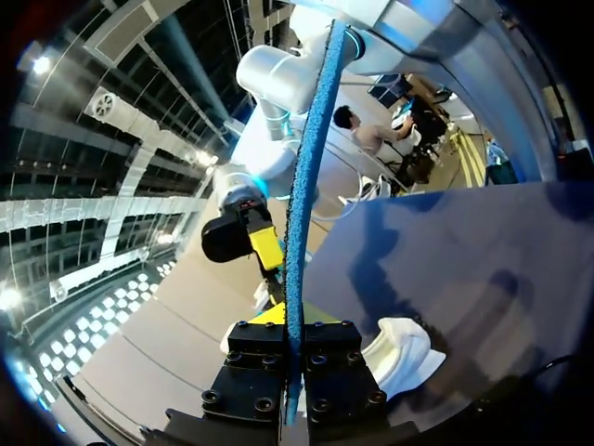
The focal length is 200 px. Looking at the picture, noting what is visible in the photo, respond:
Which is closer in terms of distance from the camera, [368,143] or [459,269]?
[459,269]

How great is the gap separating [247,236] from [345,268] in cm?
46.8

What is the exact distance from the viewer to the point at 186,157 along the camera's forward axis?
5.951 metres

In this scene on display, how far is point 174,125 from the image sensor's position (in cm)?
472.1

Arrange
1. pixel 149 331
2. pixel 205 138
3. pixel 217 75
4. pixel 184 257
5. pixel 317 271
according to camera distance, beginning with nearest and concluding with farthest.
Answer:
pixel 317 271 → pixel 149 331 → pixel 184 257 → pixel 217 75 → pixel 205 138

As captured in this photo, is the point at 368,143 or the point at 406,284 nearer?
the point at 406,284

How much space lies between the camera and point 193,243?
248.5 centimetres

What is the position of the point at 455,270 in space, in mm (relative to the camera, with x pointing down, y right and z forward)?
(76, 282, 255)

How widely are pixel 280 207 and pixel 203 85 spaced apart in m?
5.001

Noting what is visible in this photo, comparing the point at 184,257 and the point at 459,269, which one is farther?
the point at 184,257

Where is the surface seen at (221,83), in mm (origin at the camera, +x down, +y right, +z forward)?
(-4759, -2434, 4844)

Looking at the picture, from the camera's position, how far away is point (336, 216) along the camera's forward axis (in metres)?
2.316

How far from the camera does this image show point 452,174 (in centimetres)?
131.4

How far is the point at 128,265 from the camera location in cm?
504.9

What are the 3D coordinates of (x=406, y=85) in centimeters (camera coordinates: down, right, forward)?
(-161.4, 126.3, 153.3)

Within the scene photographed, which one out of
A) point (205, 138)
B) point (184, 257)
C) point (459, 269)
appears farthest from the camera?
point (205, 138)

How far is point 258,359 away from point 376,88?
2.679 metres

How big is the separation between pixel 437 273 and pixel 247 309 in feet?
8.876

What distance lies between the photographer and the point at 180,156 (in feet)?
18.531

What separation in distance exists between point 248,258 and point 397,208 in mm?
2237

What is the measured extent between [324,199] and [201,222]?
1.610 metres

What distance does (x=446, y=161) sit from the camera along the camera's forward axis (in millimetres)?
1465

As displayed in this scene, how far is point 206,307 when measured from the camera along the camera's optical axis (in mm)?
2290
